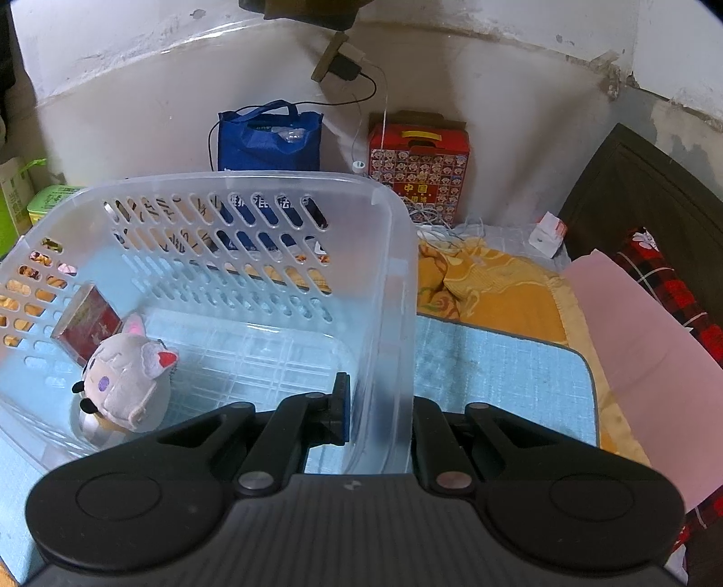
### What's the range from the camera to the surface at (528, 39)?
Roughly 0.577 m from the viewpoint.

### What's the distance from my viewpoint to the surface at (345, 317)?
About 0.225 m from the camera.

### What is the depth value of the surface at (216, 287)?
Roughly 0.231 m.

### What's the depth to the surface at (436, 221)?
Around 0.954 m.

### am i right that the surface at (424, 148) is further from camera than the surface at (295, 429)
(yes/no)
Yes.

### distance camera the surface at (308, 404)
It's 0.090 m away.

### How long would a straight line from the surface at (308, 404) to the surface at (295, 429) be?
Roughly 0.015 m.

